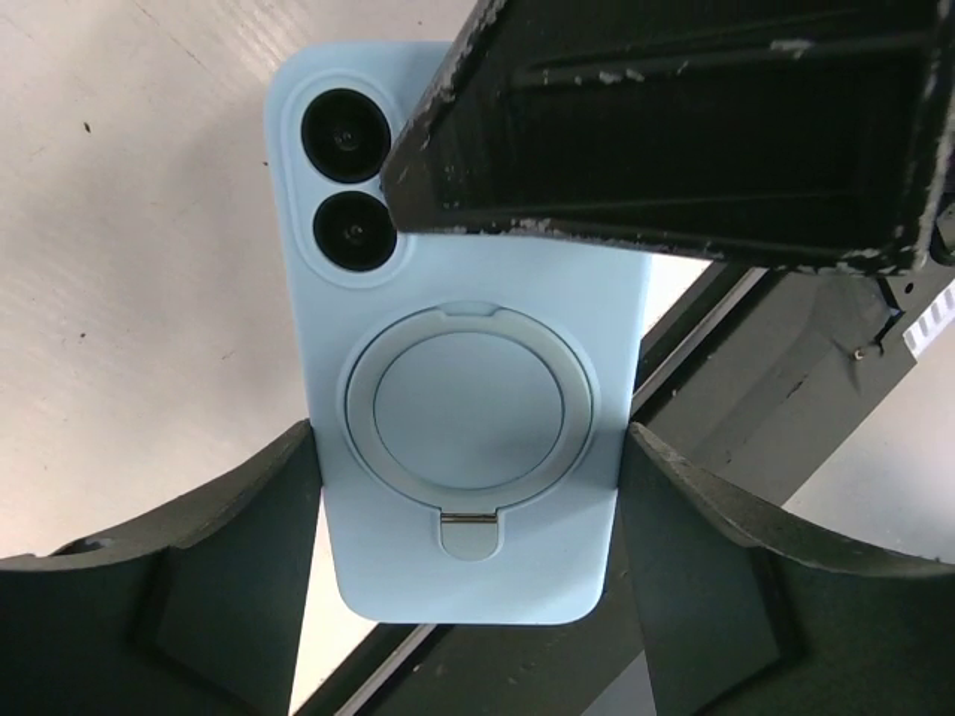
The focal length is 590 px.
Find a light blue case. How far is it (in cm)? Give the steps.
Pixel: (469, 366)
Edges: (301, 356), (643, 302)
Apparent span = √((643 - 301)² + (356 - 302)²) = 346 px
Physical span ≈ 7.4 cm
Depth = focal length · physical span / apparent span = 590 · 7.4 / 346 = 12.6 cm
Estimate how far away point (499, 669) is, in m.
0.32
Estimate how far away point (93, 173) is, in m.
0.17
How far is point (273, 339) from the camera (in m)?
0.21
